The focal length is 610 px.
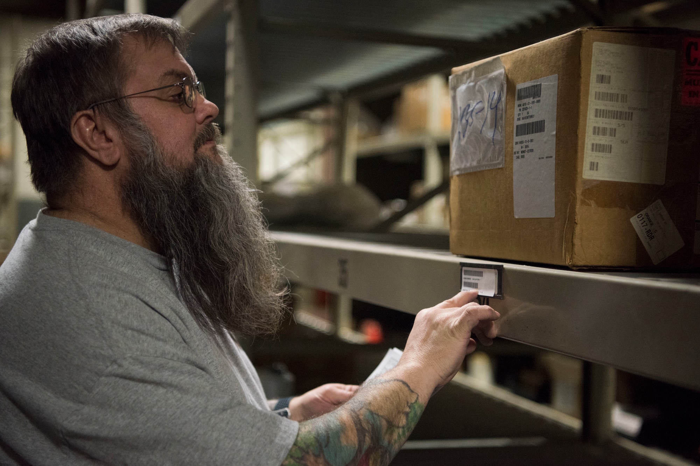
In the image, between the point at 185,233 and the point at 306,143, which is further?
the point at 306,143

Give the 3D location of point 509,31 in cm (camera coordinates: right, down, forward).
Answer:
(58, -74, 223)

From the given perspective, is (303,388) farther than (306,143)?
No

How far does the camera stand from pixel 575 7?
5.46ft

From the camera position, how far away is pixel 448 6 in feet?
6.55

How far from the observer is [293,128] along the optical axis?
6.04 metres

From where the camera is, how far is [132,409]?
2.59ft

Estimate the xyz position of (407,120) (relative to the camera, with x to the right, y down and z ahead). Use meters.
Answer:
(0.39, -0.76, 4.14)

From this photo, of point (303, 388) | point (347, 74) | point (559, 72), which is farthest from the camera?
point (347, 74)

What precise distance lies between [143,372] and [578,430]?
1.72 metres

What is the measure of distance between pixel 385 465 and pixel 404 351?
0.18 metres

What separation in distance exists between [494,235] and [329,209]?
5.15ft

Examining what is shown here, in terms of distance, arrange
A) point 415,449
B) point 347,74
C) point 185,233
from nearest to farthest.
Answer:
point 185,233, point 415,449, point 347,74

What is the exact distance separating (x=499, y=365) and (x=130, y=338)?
345 cm

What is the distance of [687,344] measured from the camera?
56 cm

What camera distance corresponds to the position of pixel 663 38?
0.77 m

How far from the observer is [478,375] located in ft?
12.9

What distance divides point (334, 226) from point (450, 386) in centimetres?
87

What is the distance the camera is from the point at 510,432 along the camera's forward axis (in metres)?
2.01

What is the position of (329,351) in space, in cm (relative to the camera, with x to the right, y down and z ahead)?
(-8, 49, 252)

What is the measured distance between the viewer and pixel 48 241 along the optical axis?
0.93 meters

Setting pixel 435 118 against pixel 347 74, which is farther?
pixel 435 118

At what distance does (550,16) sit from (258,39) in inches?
39.7
